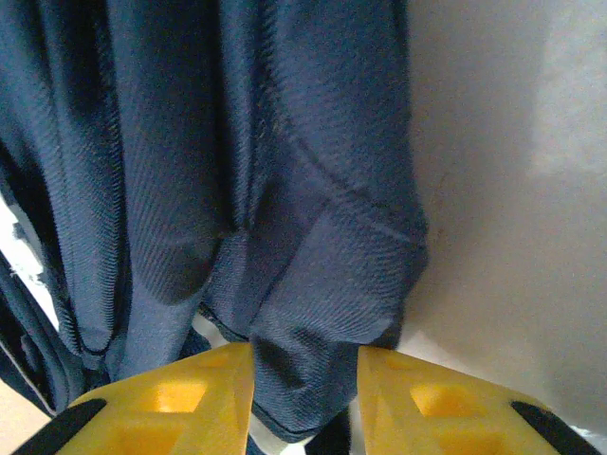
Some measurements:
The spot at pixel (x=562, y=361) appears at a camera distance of 0.073 m.
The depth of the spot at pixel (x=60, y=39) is 0.068 m.
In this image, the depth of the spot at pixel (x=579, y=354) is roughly 0.070 m.
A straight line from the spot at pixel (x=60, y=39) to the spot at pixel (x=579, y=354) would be 0.114 m long.
